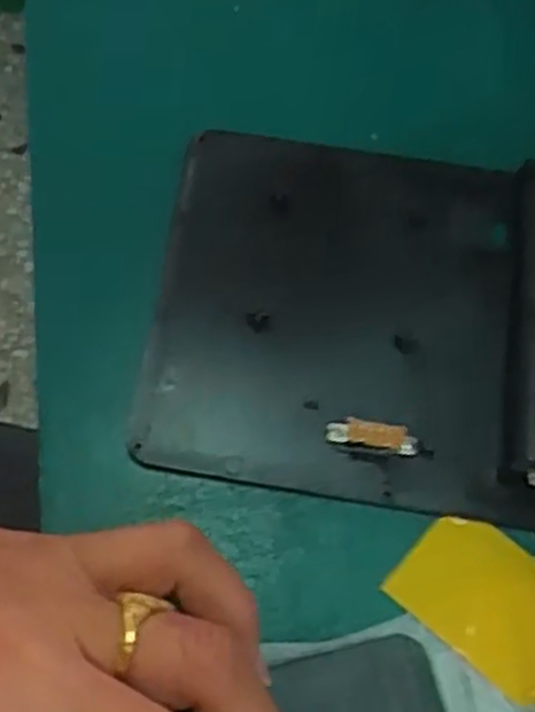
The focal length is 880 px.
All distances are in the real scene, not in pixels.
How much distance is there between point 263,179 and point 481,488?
110 mm

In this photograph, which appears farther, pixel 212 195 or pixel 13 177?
pixel 13 177

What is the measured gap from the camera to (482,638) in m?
0.23

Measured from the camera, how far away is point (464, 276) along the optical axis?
10.41 inches

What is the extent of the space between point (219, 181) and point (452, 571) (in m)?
0.13

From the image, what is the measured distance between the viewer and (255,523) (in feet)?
0.78

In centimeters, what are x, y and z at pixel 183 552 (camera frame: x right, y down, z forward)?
(-2.0, 4.7, 20.9)

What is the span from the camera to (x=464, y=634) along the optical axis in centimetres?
23.0

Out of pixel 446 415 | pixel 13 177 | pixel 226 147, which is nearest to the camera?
pixel 446 415

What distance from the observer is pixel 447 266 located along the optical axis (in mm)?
266

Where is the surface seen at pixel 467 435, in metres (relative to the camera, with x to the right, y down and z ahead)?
(0.055, 0.022, 0.246)

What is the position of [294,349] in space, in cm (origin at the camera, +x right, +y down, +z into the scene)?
(0.8, -0.2, 25.3)

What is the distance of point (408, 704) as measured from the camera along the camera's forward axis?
22.3 centimetres

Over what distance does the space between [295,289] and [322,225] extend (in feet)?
0.08

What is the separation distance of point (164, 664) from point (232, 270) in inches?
4.62

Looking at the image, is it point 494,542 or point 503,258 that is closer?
point 494,542

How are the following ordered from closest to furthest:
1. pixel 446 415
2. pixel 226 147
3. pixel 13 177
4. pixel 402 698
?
pixel 402 698 < pixel 446 415 < pixel 226 147 < pixel 13 177

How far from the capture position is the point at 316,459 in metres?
0.24

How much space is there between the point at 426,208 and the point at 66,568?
0.15 m

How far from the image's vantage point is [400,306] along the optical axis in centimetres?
26.0

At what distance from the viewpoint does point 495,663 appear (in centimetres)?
22.9

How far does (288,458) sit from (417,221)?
0.08m

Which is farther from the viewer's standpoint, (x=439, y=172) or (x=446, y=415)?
(x=439, y=172)
